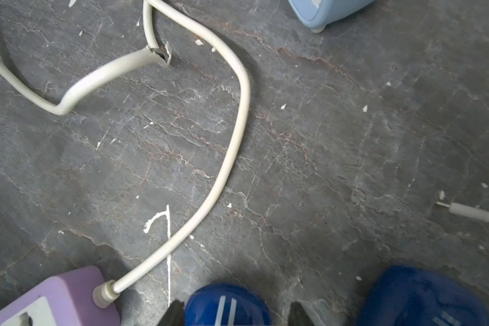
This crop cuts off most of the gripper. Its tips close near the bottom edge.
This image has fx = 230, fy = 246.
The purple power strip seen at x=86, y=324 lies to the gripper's left.
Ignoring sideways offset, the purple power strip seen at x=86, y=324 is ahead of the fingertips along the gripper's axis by 2.1 cm.
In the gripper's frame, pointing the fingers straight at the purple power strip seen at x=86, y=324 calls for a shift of 9.0 cm left and 4.1 cm down.
